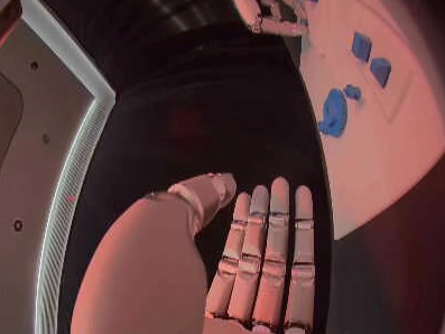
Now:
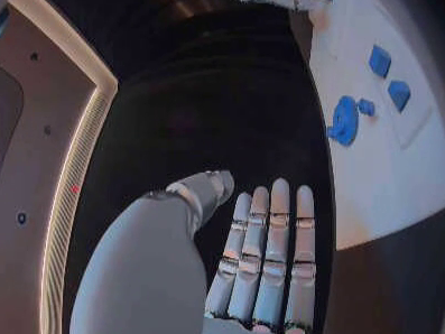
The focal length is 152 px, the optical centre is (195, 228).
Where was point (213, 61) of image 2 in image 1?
[208, 71]
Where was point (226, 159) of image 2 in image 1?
[224, 164]
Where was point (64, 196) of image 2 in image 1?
[60, 205]
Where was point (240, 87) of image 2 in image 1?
[235, 95]
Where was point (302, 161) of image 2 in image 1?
[297, 163]
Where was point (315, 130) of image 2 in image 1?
[309, 132]
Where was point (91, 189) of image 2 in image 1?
[88, 199]
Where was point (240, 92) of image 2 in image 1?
[235, 100]
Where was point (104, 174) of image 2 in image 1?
[102, 183]
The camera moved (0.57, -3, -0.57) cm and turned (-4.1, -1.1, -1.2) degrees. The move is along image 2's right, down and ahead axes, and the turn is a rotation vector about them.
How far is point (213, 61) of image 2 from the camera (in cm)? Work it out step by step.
Same point in image 1: (208, 71)
Lens distortion: too large to triangulate
Depth by eye: about 81.8 cm
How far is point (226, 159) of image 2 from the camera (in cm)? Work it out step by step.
Same point in image 1: (224, 164)
Lens distortion: too large to triangulate
Depth by eye: about 66.9 cm
